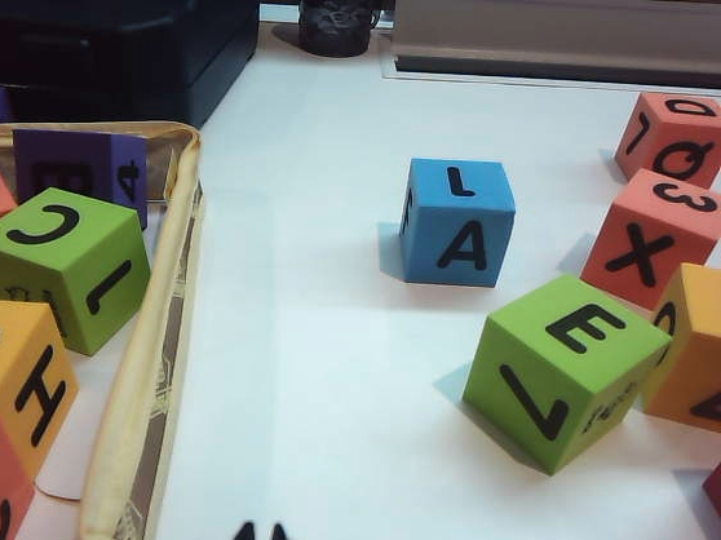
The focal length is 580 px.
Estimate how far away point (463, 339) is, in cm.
29.3
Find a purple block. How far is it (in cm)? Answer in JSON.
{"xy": [96, 164], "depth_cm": 29.7}
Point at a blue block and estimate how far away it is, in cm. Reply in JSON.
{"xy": [458, 216], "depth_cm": 29.6}
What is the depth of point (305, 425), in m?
0.249
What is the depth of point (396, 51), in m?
0.620
